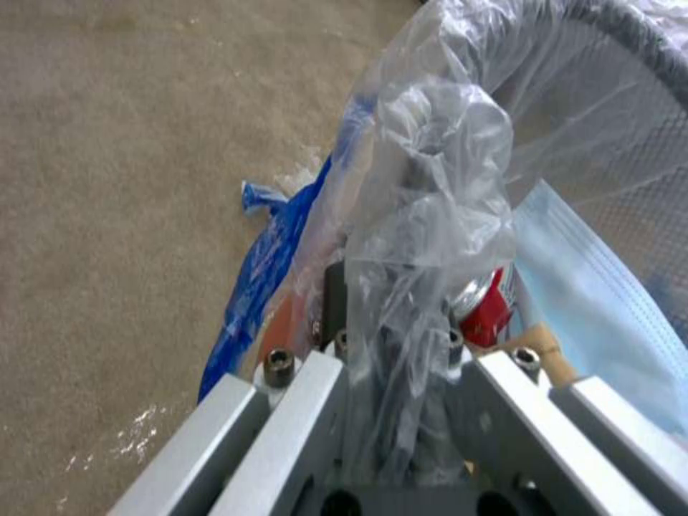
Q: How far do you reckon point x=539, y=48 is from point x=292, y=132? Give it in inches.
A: 26.7
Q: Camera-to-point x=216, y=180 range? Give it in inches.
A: 23.6
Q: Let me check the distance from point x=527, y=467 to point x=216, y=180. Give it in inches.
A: 23.8
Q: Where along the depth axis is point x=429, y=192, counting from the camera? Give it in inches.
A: 3.7
